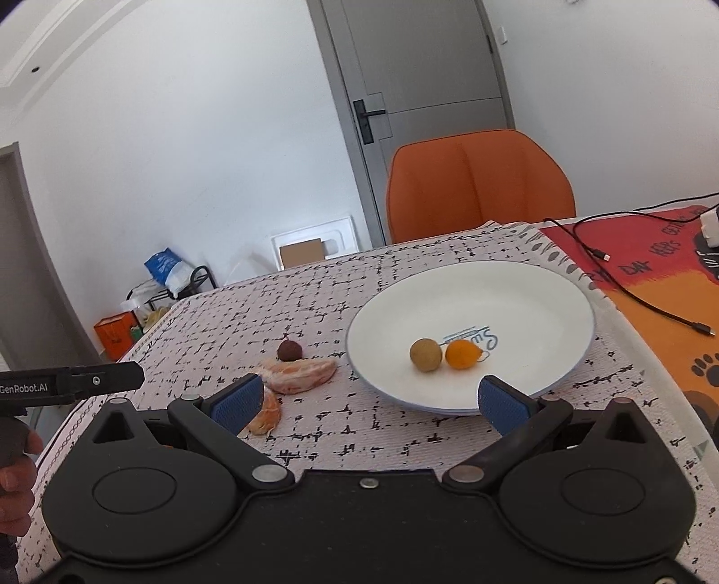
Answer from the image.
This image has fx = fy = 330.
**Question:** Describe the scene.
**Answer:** A black gripper faces a table covered with a white cloth with dark markings. A white plate holding two small round items sits on it, with a few other food-like pieces to the left. Behind the table are an orange chair, white walls and a grey door.

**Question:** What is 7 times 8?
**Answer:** Seven times eight is 56.

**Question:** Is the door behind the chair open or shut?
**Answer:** The door behind the chair is shut.

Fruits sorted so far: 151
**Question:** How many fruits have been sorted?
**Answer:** 151 fruits

**Question:** what is distance of the small orange kumquat-like fruit at column 463, row 354 to the camera
Reply in plain English.
**Answer:** I'd say 252 millimetres.

**Question:** closest to cam between the spot at pixel column 410, row 314 and the tan-brown round fruit at column 425, row 354? Reply in plain English.
**Answer:** Going with the tan-brown round fruit at column 425, row 354.

**Question:** Is the round white ceramic plate at column 561, row 287 nearer the camera than the spot at pixel column 259, row 140, or is it the reverse? Reply in plain English.
**Answer:** The round white ceramic plate at column 561, row 287 is closest.

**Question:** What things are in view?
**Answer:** Plate, small round items, table, chair, door, cable, gripper

